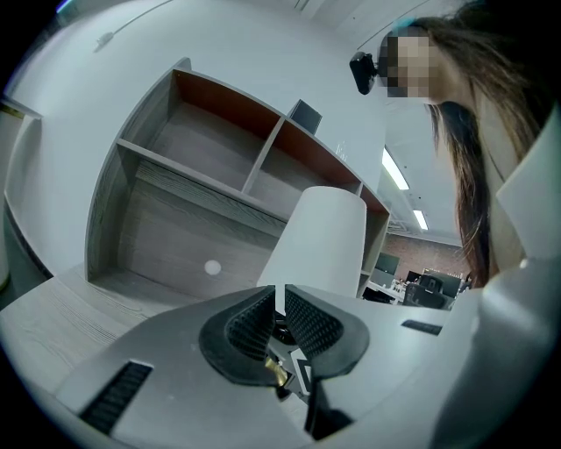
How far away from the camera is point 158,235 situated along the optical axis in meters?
0.283

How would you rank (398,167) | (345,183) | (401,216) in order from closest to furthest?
(345,183) < (398,167) < (401,216)

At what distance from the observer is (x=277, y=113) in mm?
245

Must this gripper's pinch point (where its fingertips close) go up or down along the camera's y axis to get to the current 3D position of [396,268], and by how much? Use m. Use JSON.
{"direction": "down", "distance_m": 0.769}

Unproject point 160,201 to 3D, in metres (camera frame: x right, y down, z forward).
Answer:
(-0.313, -0.059, 0.276)

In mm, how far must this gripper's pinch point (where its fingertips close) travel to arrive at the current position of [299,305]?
26

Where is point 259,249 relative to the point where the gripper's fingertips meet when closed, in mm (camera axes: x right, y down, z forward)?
(-70, 27, 292)

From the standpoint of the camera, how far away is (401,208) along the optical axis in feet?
10.602

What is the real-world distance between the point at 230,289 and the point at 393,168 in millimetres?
2445

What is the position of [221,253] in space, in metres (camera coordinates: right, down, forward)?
(-0.169, 0.085, 0.359)

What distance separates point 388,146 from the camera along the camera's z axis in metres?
1.678

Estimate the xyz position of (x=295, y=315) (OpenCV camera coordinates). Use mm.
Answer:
(12, 71, 90)

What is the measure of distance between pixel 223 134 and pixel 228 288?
0.462 m

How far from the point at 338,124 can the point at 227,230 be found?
25.30 inches

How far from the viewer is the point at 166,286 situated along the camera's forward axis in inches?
11.69

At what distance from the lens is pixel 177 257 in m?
0.310

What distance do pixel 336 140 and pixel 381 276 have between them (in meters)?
2.572

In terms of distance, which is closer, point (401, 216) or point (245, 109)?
point (245, 109)

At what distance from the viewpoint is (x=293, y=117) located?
28.7cm

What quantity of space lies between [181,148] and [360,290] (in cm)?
78.1

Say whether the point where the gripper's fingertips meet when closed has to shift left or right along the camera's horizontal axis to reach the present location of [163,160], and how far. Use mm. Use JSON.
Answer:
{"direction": "left", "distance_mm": 218}

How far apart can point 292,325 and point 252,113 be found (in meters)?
0.398

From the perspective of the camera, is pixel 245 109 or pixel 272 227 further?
pixel 272 227

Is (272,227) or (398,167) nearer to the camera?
(272,227)

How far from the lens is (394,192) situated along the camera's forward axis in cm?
275.7

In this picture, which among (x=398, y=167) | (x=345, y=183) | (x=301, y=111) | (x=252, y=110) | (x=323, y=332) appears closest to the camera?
(x=323, y=332)

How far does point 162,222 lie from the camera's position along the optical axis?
285mm
